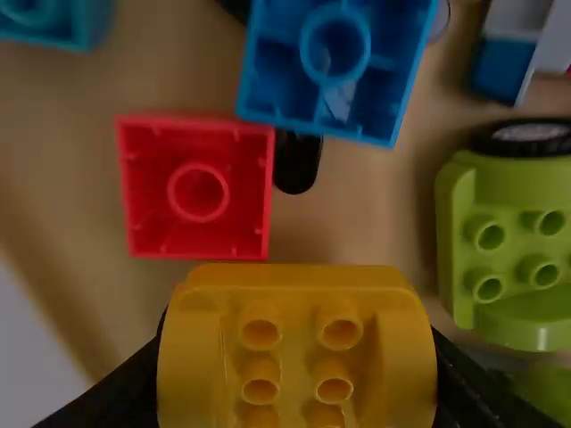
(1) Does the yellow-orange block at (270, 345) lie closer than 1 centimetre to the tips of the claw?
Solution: No
